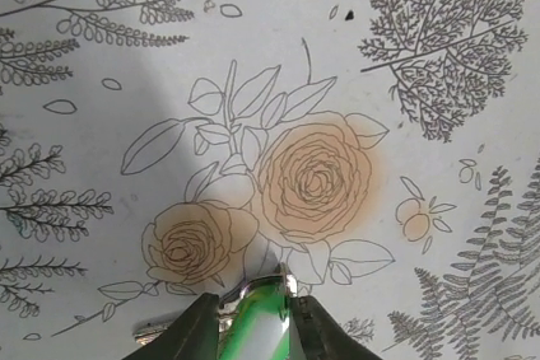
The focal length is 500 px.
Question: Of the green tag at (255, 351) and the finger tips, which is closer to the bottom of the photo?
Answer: the green tag at (255, 351)

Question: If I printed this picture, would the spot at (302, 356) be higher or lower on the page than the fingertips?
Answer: lower

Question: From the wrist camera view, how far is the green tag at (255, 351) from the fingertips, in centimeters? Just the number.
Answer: 2

